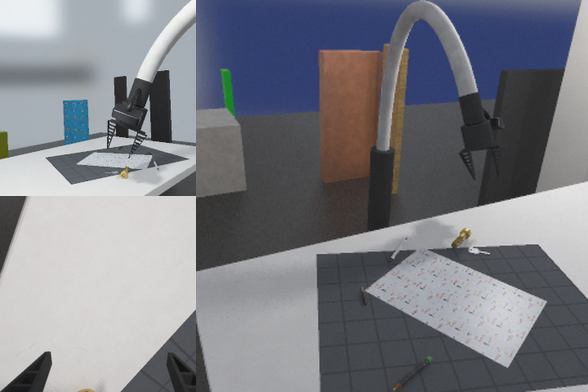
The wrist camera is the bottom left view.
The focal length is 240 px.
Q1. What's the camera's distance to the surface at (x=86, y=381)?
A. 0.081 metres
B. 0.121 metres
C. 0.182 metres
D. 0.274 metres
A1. D

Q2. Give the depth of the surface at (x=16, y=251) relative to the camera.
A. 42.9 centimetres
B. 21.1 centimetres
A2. B

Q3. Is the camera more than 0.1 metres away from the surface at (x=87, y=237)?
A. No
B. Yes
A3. B

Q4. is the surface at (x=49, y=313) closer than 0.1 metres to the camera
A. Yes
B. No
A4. B

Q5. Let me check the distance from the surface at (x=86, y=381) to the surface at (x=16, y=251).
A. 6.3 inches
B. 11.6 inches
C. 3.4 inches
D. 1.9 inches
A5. A

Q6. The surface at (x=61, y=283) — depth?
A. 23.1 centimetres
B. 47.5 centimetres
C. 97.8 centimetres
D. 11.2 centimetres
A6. A

